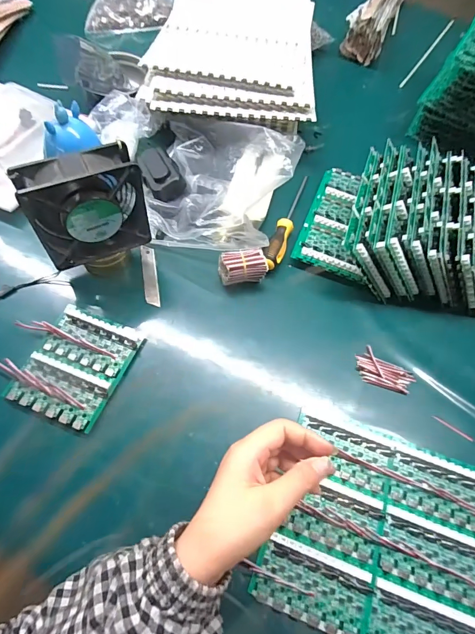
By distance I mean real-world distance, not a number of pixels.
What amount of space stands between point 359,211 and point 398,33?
1.890 ft

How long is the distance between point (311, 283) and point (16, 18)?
779 mm

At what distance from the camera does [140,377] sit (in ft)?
1.362

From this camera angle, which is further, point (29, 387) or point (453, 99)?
point (453, 99)

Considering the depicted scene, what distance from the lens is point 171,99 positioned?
0.549 metres

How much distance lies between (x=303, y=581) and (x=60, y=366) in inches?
12.81

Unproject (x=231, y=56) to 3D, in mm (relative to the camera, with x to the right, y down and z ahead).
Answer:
(-9, -401, 572)

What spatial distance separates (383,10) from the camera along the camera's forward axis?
702mm

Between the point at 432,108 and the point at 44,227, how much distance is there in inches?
23.92

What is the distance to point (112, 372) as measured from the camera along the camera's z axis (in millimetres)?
408

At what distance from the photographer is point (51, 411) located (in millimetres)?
380

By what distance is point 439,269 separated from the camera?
0.436 metres

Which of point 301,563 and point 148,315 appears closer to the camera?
point 301,563

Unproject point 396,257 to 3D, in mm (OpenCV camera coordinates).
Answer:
(186, -70, 432)

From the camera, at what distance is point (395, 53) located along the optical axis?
74.1 centimetres

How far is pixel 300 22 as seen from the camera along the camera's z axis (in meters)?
0.646

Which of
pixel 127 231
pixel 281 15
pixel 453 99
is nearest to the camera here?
pixel 127 231

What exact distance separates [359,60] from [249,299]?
578mm

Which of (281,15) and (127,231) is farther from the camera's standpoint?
(281,15)

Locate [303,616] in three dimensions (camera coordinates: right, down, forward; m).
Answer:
(0.057, 0.264, 0.318)

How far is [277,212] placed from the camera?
21.67 inches

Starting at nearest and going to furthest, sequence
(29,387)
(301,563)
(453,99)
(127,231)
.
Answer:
1. (301,563)
2. (29,387)
3. (127,231)
4. (453,99)

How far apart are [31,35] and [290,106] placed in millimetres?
580
